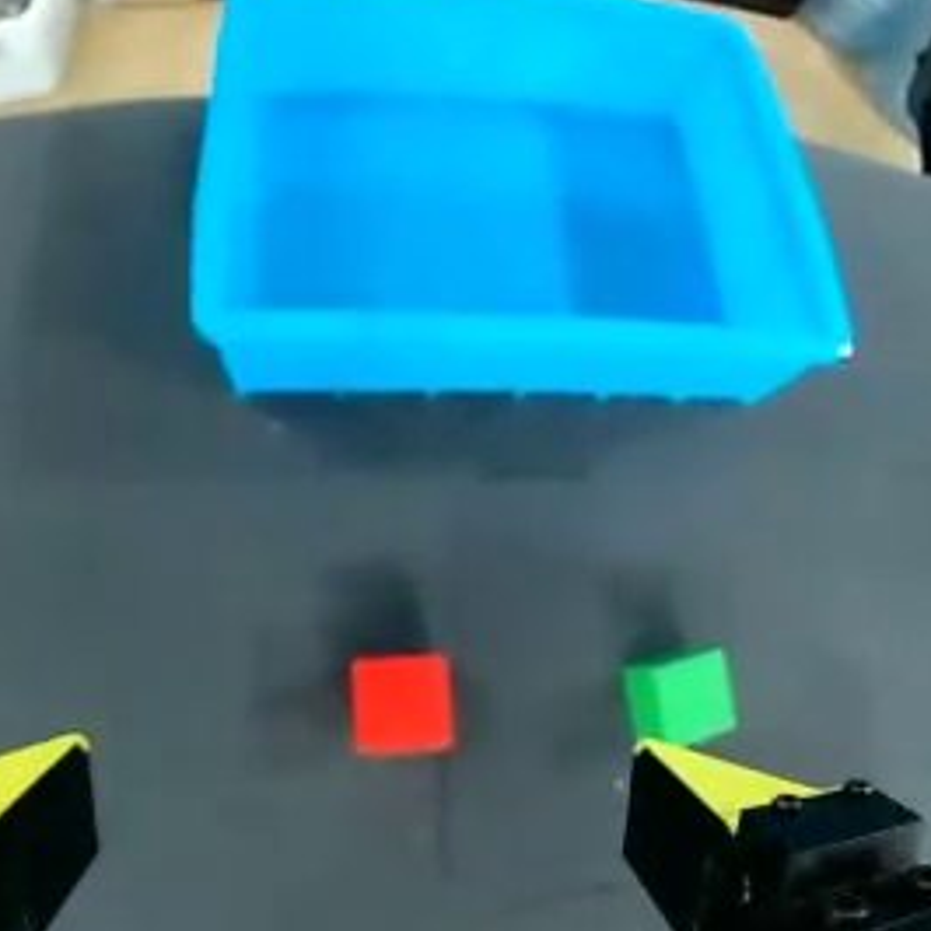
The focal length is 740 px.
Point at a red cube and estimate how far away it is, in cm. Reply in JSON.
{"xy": [400, 705], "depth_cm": 22.8}
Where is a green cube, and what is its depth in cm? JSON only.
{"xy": [680, 694], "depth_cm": 23.3}
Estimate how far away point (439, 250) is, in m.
0.297
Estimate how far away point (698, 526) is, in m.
0.276
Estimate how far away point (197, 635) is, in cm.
25.6
